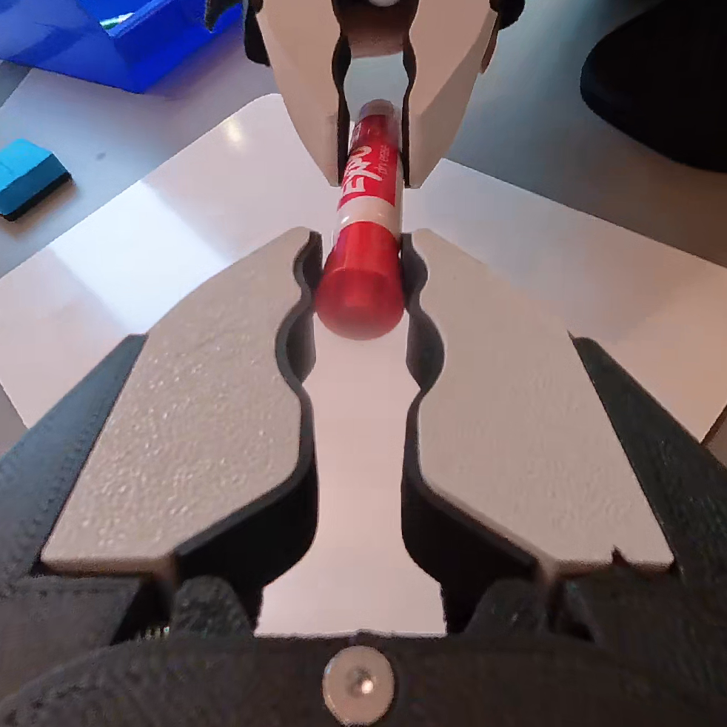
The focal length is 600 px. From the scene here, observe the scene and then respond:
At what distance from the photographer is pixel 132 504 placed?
0.07m

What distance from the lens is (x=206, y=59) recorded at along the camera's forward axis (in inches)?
16.99

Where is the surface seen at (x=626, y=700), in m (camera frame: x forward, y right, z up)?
(0.054, 0.022, -0.027)

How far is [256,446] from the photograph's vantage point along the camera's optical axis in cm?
7.8

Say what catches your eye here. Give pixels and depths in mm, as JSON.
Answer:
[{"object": "whiteboard", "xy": [129, 259], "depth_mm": 317}, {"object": "blue eraser", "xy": [18, 178], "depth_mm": 357}]

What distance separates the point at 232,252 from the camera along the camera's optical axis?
0.983 ft

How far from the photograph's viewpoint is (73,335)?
295 mm

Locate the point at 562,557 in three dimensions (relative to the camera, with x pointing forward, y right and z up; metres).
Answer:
(0.068, 0.021, -0.020)

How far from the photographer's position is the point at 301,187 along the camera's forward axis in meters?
0.32

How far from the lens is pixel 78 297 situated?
1.016ft

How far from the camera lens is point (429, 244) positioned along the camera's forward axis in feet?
0.38
